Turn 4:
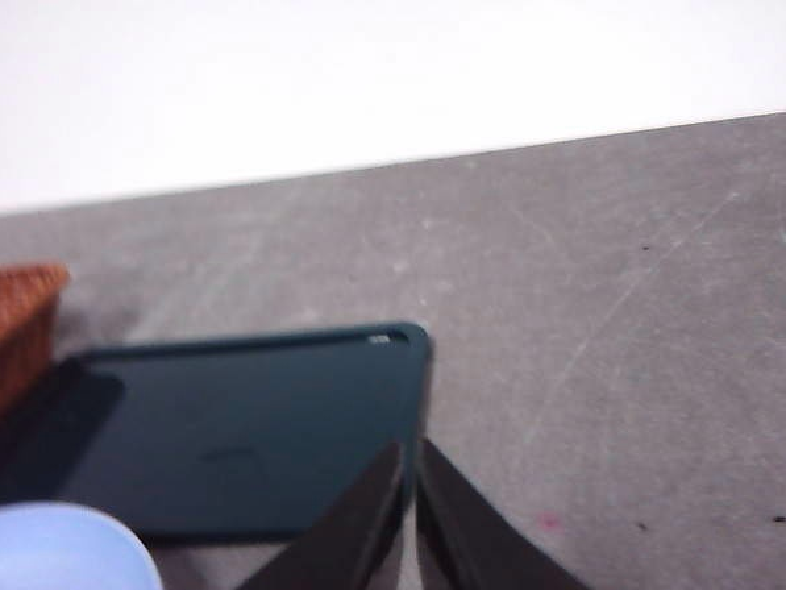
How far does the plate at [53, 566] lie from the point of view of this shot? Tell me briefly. Close to 28.0 cm.
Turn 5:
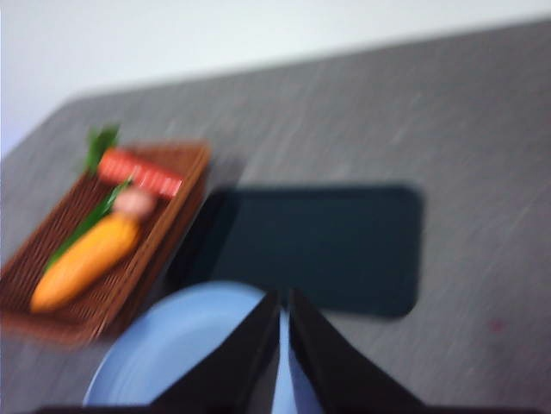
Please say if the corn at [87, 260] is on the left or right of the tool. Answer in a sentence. The answer is left.
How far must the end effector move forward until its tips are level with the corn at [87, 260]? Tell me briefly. 28.6 cm.
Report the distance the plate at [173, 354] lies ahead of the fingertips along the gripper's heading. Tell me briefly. Close to 19.5 cm.
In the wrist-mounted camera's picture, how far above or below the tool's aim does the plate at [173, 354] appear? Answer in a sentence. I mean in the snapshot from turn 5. Shift 19.7 cm down to line up.
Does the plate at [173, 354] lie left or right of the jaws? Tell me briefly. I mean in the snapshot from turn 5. Confirmed: left.
